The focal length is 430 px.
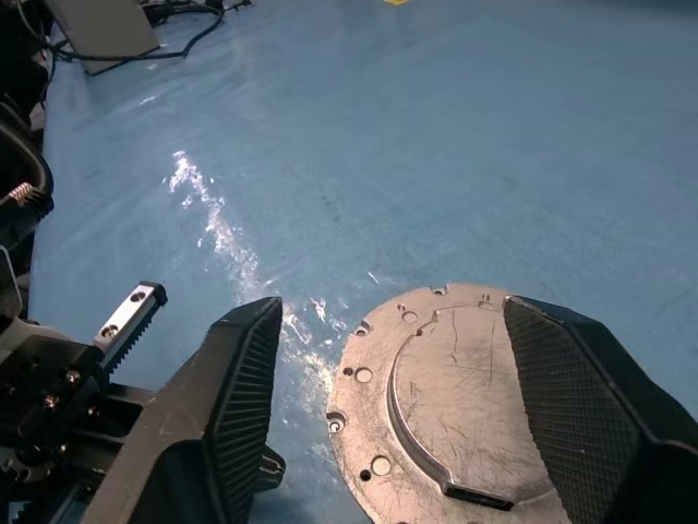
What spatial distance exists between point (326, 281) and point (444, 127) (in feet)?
0.534

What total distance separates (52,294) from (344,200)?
21.3 centimetres

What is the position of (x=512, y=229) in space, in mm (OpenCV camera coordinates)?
(93, -19, 238)

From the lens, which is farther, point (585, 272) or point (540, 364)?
point (585, 272)

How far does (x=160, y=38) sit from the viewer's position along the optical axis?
2.239 feet

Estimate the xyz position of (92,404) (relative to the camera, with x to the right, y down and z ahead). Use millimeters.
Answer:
(-92, 51, 155)

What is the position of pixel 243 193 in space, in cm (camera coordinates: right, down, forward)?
(-7.7, -5.3, 33.0)

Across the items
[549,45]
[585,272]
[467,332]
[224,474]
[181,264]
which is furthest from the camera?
[549,45]

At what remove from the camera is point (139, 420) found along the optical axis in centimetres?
6.4

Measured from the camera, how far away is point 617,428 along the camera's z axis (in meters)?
0.064

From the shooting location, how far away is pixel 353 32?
1.697ft

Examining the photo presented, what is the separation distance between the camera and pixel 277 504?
0.167m

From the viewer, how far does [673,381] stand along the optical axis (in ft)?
0.539

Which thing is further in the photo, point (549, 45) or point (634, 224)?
point (549, 45)

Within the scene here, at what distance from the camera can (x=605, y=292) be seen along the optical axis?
0.198 metres

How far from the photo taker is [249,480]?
0.076 metres

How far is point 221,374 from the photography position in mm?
69

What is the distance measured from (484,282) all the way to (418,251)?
0.138 feet

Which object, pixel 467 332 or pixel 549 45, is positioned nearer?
pixel 467 332

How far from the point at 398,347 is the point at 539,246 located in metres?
0.118

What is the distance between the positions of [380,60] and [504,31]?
12.3 cm

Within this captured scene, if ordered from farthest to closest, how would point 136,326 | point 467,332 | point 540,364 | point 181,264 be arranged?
point 181,264 > point 136,326 > point 467,332 > point 540,364

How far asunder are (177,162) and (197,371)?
36.3 cm
